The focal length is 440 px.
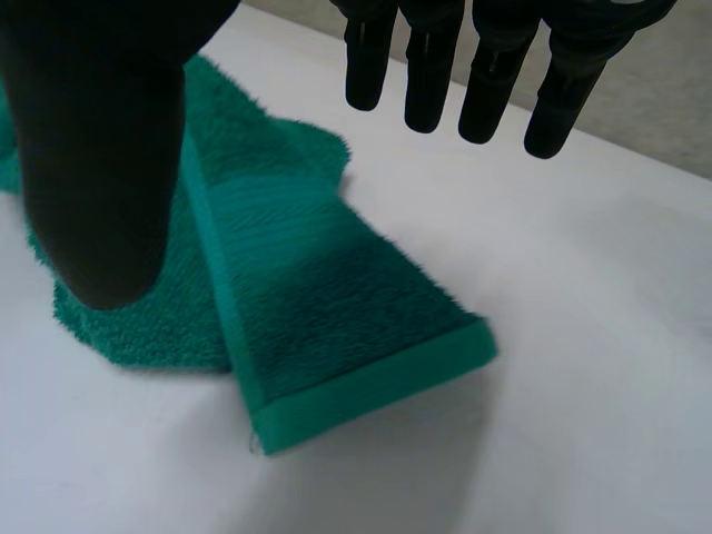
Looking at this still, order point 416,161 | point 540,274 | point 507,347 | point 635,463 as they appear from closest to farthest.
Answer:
1. point 635,463
2. point 507,347
3. point 540,274
4. point 416,161

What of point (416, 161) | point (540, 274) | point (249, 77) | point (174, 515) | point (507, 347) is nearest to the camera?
point (174, 515)

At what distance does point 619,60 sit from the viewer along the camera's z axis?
551 millimetres

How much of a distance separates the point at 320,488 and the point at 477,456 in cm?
6.7

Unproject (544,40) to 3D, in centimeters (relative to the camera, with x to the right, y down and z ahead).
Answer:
(25.8, -29.9, 58.4)

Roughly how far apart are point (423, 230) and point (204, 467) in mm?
204

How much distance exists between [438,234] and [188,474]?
21.4cm

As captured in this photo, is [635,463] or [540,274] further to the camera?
[540,274]

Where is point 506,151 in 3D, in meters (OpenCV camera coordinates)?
(0.163, -0.118, 0.461)

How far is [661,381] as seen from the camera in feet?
0.776

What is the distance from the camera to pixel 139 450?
159mm

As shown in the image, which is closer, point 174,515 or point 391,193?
point 174,515

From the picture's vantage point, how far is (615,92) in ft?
1.865

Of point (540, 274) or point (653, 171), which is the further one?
point (653, 171)

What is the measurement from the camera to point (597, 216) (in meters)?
0.385

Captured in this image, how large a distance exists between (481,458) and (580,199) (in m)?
0.309

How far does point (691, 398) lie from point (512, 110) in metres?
0.469

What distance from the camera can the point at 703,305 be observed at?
0.998 ft

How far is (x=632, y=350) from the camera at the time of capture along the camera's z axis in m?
0.251

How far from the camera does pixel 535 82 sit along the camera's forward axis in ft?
2.002

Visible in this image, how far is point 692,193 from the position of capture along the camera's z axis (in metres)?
0.497

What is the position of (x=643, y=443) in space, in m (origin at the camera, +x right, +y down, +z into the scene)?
(0.135, 0.084, 0.202)

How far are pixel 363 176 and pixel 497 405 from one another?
0.677ft
